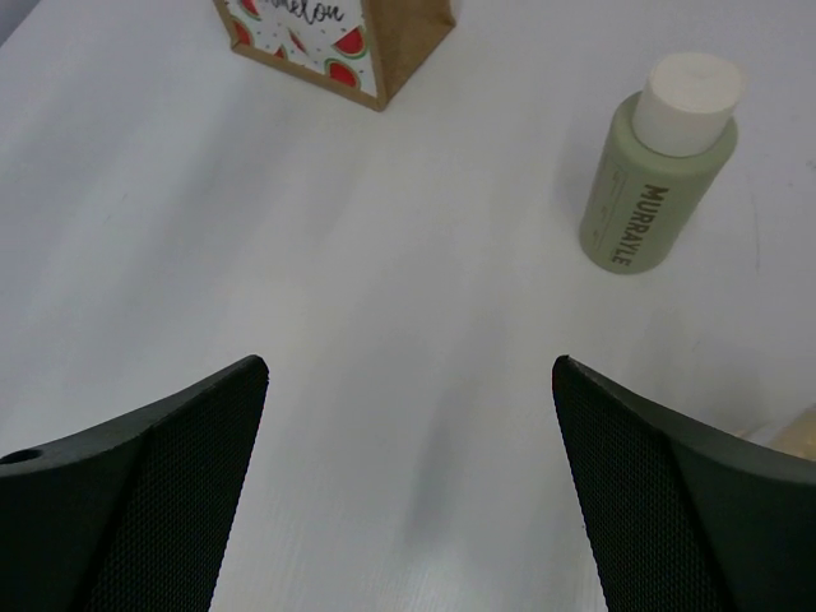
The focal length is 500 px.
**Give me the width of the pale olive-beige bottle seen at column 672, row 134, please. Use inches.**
It measures about 2.6 in.

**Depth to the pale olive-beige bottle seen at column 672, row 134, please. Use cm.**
Around 26.2 cm.

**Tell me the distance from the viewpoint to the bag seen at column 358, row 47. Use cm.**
Its depth is about 44.1 cm.

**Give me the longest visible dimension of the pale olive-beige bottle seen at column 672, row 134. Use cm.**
15.3 cm or so.

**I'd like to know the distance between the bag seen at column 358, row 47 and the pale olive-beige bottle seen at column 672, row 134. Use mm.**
Somewhere around 294 mm.

